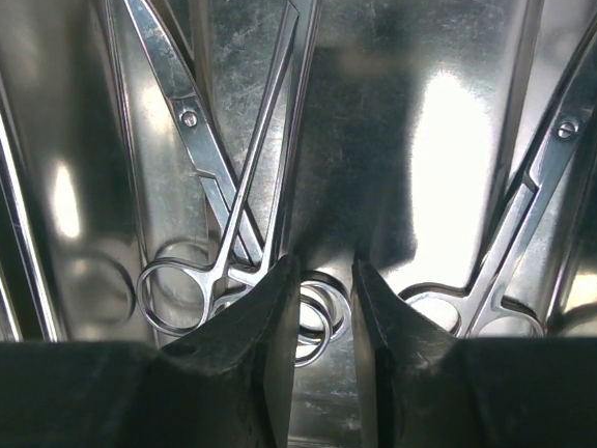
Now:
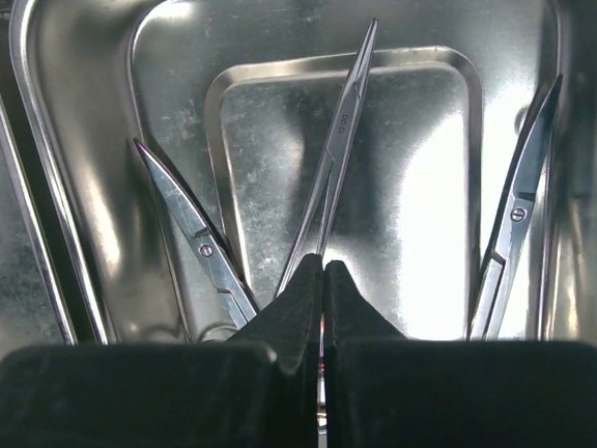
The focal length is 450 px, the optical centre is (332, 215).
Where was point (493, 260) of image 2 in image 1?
[524, 186]
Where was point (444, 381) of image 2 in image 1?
on the gripper
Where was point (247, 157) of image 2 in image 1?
[235, 9]
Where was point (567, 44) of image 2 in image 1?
out of view
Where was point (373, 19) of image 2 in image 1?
out of view
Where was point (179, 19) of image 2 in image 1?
out of view
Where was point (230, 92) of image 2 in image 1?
out of view
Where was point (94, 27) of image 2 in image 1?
out of view
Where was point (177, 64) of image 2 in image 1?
out of view
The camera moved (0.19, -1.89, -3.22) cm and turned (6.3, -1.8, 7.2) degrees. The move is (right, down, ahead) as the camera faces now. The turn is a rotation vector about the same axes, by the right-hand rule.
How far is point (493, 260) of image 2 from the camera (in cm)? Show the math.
Same point in image 1: (524, 186)
Lens distortion: small
With the camera's turn undone = (524, 186) rotated by (-6.3, 1.8, -7.2) degrees = (538, 210)
Parallax in y = 210 - 260 = -50 px
Pixels from centre = 210 - 215 = -5 px
Depth = (focal length · move down - pixels from centre · move ahead) / parallax = (450 · (-1.89) - (-5) · (-3.22)) / (-50) = (-850.5 - 16.1) / (-50) = -866.6 / (-50) = 17.3 cm
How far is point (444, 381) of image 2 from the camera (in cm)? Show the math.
Same point in image 1: it moves with the camera, so can't triangulate
Estimated depth ≈ 3.3 cm
